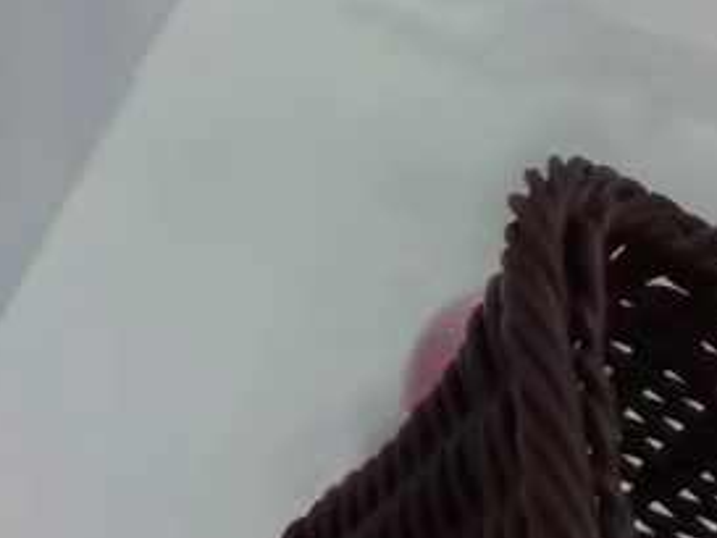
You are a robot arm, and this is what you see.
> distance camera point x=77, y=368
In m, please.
approx. 0.583 meters
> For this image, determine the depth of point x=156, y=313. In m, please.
approx. 0.610 meters
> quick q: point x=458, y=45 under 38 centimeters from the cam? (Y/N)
N
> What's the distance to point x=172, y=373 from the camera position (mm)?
approx. 585 millimeters
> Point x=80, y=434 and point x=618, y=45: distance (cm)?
approx. 36.3 centimeters
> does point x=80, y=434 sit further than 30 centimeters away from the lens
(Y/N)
Y
